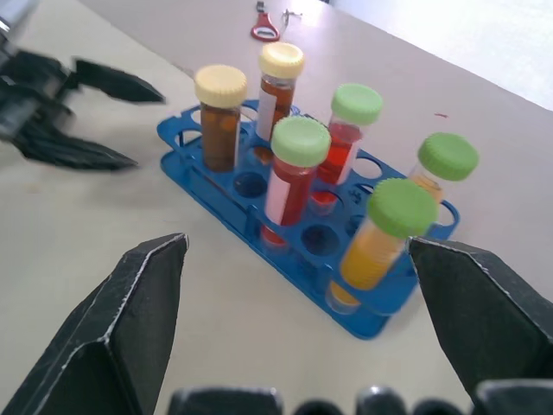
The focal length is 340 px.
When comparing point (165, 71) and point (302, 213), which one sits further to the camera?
point (165, 71)

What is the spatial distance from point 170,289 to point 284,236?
0.529 feet

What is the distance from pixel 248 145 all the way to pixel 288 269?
0.11m

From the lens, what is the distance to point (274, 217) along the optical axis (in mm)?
246

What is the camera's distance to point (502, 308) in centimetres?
6.5

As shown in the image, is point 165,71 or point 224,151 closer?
point 224,151

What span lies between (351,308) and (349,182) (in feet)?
0.33

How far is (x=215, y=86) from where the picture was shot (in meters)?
0.22

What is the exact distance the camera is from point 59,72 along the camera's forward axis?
0.909 feet

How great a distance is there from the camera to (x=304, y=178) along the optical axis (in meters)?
0.21

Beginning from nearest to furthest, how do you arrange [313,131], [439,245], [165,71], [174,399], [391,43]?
[174,399] → [439,245] → [313,131] → [165,71] → [391,43]

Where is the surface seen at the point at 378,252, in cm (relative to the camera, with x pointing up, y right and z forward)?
(-2.7, 6.1, 19.9)

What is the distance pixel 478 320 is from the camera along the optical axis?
71 mm

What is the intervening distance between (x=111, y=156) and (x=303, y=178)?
0.560 feet

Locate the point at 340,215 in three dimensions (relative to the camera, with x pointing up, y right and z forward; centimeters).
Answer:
(-0.7, 5.3, 26.4)

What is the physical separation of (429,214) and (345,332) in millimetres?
117

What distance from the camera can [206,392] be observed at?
1.98 inches

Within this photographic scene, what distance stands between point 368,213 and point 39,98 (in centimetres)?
25.4

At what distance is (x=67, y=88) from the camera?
29.0 centimetres

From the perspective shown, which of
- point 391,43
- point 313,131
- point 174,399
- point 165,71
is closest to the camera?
point 174,399

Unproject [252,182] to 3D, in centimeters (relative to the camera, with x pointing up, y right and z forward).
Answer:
(1.9, -1.6, 27.6)

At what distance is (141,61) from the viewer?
17.08 inches

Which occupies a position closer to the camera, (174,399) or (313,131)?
(174,399)
